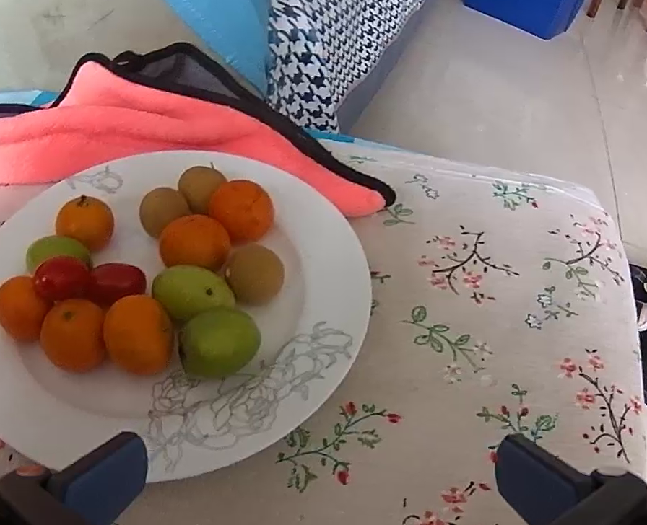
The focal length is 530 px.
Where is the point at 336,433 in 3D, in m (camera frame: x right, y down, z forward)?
(0.006, 0.071, 0.215)

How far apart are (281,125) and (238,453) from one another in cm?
20.9

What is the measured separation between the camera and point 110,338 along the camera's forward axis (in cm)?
20.4

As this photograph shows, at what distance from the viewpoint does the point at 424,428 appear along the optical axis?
0.22m

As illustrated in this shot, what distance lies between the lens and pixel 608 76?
1.40 m

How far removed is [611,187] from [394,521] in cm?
98.8

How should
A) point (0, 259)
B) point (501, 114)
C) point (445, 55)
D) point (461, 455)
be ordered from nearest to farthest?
point (461, 455) < point (0, 259) < point (501, 114) < point (445, 55)

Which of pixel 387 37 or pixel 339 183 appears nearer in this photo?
pixel 339 183

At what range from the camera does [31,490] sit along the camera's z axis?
7.4 cm

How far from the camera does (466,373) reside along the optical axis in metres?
0.24

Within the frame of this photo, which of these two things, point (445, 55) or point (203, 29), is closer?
point (203, 29)

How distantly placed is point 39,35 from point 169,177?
22.6cm

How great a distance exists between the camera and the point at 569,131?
3.610 ft

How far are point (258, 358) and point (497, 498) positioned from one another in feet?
0.39

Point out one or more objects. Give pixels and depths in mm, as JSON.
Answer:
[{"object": "white plate", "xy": [328, 289], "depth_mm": 252}, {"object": "pink towel", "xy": [112, 138], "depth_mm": 322}]

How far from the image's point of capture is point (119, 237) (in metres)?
0.27

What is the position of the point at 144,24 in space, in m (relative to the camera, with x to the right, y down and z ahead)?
(-0.130, -0.179, 0.356)

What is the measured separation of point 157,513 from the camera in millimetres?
180
